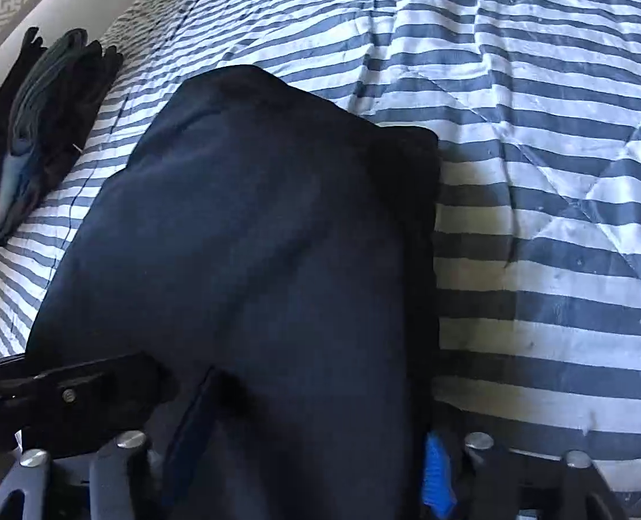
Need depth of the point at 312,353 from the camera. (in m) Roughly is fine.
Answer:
The distance from the camera to the point at 312,353 is 0.10 metres.
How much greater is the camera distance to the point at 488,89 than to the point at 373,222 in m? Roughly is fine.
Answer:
In this image, the point at 488,89 is behind the point at 373,222 by roughly 0.04 metres.
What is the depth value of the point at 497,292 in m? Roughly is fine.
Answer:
The point at 497,292 has a depth from the camera of 0.12 metres.
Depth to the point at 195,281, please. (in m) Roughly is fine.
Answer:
The z-distance from the camera to the point at 195,281 is 0.13 metres.
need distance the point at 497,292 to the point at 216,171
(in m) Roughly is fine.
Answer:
Measured point to point, the point at 497,292 and the point at 216,171 are 0.11 metres apart.
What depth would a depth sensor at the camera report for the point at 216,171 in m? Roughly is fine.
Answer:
The camera sees the point at 216,171 at a depth of 0.13 metres.
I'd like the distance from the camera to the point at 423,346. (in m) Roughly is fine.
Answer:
By my estimate, the point at 423,346 is 0.10 metres from the camera.
